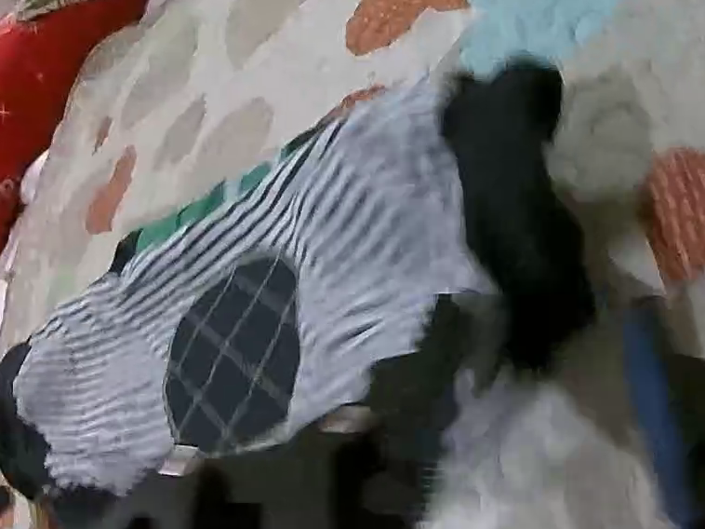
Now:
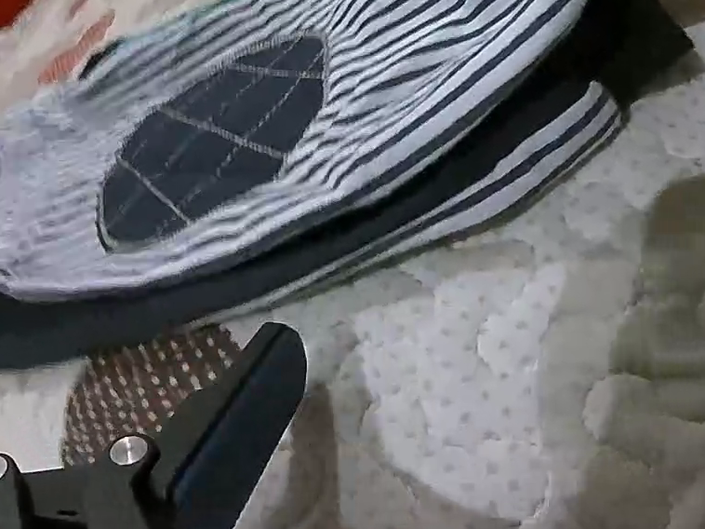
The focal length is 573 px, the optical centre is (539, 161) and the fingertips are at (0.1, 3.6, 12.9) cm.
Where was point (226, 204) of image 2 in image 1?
[260, 436]
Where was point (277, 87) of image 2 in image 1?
[269, 319]
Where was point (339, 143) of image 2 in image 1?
[319, 407]
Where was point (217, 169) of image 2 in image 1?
[245, 399]
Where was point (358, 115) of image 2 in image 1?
[326, 379]
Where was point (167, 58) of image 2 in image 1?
[179, 264]
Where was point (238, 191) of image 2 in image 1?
[265, 426]
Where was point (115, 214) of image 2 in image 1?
[181, 422]
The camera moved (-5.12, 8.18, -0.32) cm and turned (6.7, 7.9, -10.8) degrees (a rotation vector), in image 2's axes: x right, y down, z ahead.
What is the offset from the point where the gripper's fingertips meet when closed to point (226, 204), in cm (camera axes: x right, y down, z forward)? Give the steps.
In image 1: (260, 436)
Lens distortion: too large to triangulate
Depth by eye ~ 14.4 cm
Right of the camera ~ -8.8 cm
Down from the camera ~ 1.2 cm
From the fingertips = (right, down, depth) - fingertips = (-8.8, 1.2, 14.4) - (0.1, 3.6, 12.9) = (-8.9, -2.4, 1.5) cm
Is that point where the fingertips would close? no
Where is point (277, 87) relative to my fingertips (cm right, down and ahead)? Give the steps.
In image 1: (269, 319)
Lens distortion: too large to triangulate
Depth by eye ~ 17.3 cm
Right of the camera ~ -8.6 cm
Down from the camera ~ -2.5 cm
From the fingertips = (right, down, depth) - fingertips = (-8.6, -2.5, 17.3) - (0.1, 3.6, 12.9) = (-8.7, -6.1, 4.4) cm
Is that point where the fingertips would close? no
